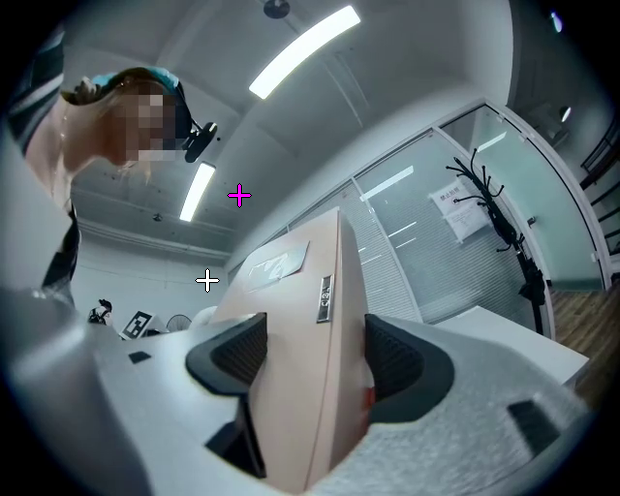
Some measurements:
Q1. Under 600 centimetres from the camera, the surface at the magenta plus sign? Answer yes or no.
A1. yes

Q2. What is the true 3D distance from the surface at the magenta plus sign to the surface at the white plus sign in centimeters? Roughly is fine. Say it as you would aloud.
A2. one hundred ninety-one centimetres

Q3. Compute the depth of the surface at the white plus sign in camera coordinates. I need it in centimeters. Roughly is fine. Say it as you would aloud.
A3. two hundred sixty-four centimetres

